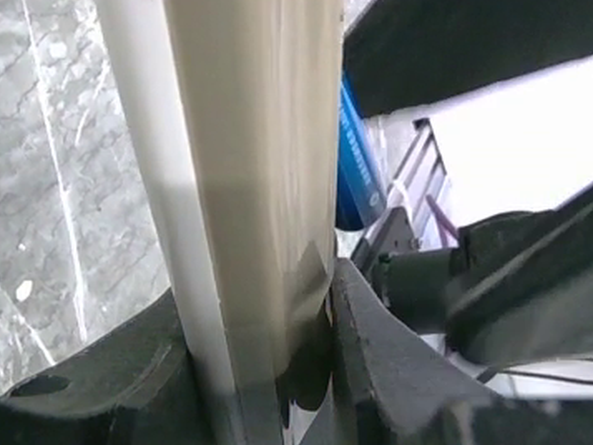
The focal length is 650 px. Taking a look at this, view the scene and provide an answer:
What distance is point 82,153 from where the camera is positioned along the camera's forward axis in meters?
0.264

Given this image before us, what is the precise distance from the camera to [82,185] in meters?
0.261

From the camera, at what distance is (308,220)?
0.080 m

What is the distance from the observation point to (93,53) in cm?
27.9

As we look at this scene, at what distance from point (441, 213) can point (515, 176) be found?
3.95 inches

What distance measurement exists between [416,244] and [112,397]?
533 mm

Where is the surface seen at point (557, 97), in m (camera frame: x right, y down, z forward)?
(0.275, -0.132, 0.674)

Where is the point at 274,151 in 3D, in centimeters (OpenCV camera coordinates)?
(-0.2, -0.7, 6.3)

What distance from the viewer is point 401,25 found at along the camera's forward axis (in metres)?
0.097

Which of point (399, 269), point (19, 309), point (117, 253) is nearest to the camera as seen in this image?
point (19, 309)

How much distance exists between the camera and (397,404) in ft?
0.232

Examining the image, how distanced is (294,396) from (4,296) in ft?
0.502

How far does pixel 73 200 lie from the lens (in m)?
0.256

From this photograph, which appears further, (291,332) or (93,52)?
(93,52)

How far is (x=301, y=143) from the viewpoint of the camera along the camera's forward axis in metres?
0.067

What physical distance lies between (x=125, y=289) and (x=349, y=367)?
0.665ft

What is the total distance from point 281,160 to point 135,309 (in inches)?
8.91

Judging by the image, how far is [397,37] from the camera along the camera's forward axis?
9.8cm

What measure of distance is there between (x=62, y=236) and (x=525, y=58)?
0.633ft

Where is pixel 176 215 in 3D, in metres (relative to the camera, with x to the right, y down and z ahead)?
(-0.012, -0.001, 0.067)

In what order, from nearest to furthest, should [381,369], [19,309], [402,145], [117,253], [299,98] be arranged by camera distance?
[299,98] → [381,369] → [19,309] → [117,253] → [402,145]

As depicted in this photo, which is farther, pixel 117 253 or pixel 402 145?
pixel 402 145

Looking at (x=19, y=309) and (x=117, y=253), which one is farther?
(x=117, y=253)
